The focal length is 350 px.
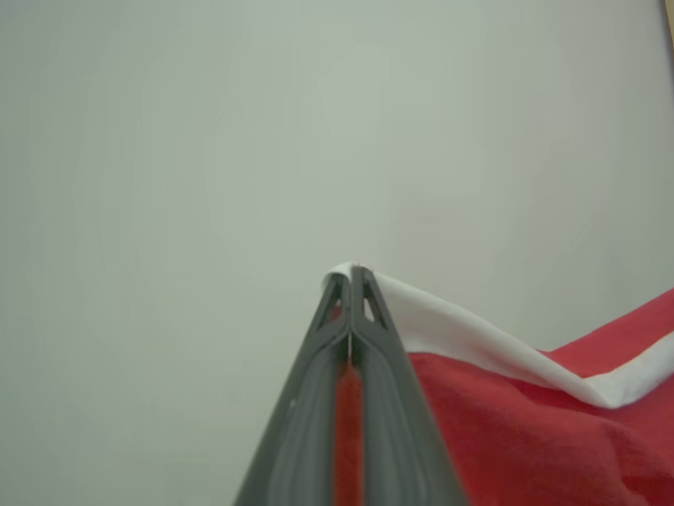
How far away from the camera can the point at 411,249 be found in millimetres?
569

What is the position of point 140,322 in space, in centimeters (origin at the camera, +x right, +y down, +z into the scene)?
(-24.4, 8.6, 42.9)

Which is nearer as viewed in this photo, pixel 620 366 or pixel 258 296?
pixel 620 366

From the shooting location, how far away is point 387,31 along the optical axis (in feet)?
1.799

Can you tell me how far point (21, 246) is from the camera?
1.309 ft

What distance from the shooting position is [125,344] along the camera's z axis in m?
0.424

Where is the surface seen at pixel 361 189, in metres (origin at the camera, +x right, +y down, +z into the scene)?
(0.038, -0.100, 0.537)

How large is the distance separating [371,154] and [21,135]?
462mm

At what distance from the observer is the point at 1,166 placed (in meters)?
0.397

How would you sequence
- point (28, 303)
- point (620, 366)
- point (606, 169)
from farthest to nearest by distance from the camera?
1. point (606, 169)
2. point (28, 303)
3. point (620, 366)

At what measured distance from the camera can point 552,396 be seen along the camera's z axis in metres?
0.149

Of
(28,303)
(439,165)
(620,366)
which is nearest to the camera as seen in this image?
(620,366)

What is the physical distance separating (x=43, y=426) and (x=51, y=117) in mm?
373

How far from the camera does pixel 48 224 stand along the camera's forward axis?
408mm

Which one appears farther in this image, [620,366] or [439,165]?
[439,165]

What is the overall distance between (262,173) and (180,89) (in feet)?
0.510

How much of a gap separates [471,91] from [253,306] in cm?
52.0

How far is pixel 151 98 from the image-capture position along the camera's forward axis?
446mm

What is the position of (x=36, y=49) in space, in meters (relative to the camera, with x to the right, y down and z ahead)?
(-0.377, -0.255, 0.408)

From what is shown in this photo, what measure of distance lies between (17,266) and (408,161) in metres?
0.548

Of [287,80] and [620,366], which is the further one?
[287,80]

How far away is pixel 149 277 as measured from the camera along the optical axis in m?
0.433

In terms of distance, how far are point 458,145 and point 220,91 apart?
1.291 ft
